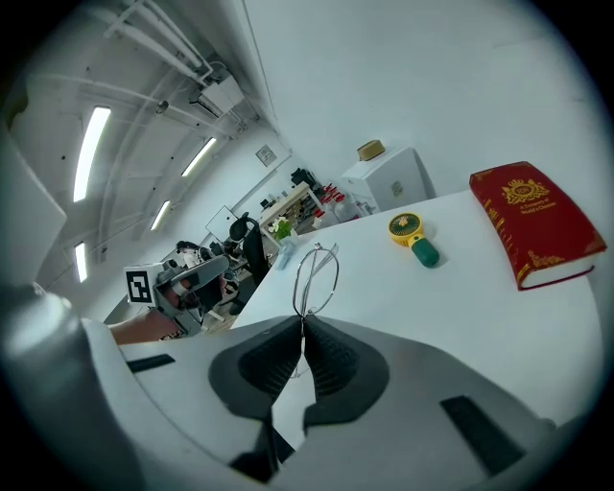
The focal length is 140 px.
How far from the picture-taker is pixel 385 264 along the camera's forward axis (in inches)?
11.69

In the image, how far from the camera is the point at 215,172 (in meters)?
4.214

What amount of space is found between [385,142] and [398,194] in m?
0.326

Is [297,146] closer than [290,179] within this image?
Yes

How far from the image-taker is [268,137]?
4.053m

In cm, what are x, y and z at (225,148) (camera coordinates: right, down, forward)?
(-263.6, -320.6, 394.9)

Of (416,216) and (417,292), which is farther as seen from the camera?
(416,216)

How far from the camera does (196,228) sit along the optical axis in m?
4.877

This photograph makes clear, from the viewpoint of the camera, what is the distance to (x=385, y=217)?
16.12 inches

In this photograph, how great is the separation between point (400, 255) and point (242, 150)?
5448mm

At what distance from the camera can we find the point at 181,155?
2807 mm

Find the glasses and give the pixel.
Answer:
[318, 277]

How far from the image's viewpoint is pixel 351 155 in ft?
3.708

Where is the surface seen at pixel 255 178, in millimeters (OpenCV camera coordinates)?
(-1696, -2246, 4569)

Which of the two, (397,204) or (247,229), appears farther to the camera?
(247,229)

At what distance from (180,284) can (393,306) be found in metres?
0.356

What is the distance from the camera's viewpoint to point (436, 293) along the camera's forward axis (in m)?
0.183

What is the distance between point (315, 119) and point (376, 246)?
1.467 m
